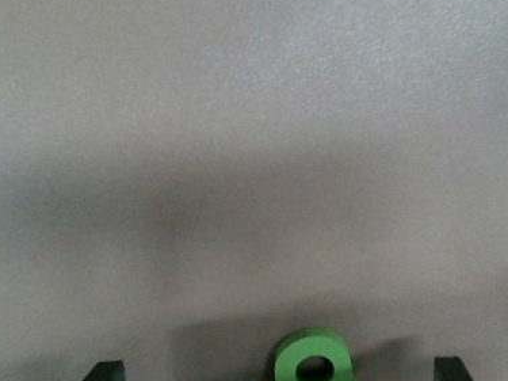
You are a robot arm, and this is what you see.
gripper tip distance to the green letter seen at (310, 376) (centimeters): 1.0
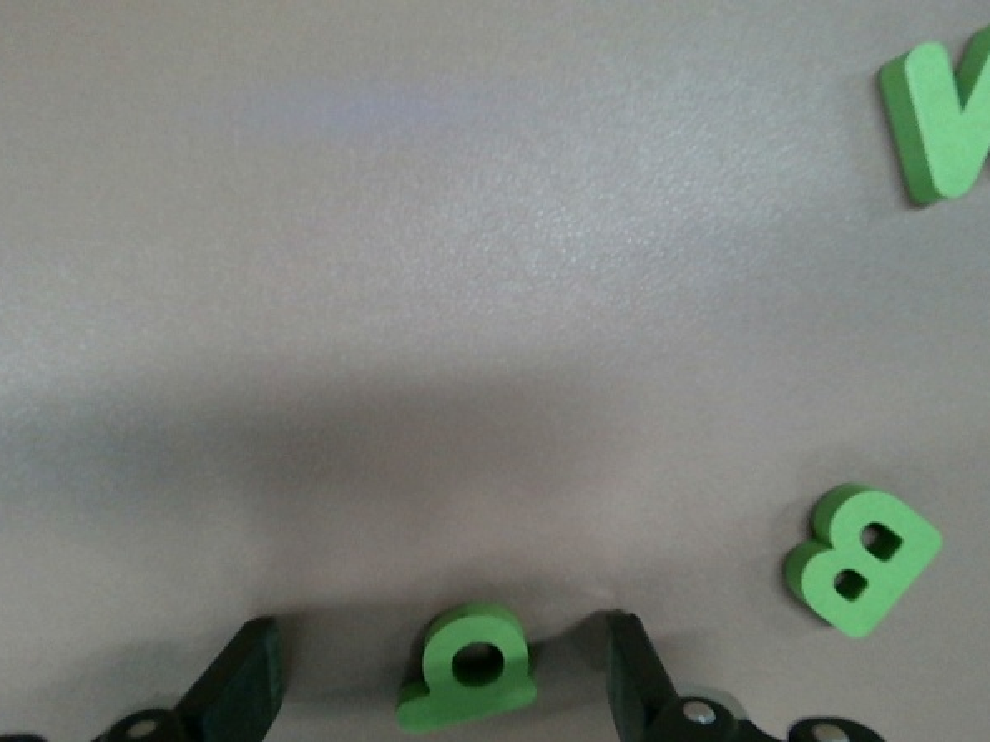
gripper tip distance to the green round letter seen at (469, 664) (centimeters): 1.7
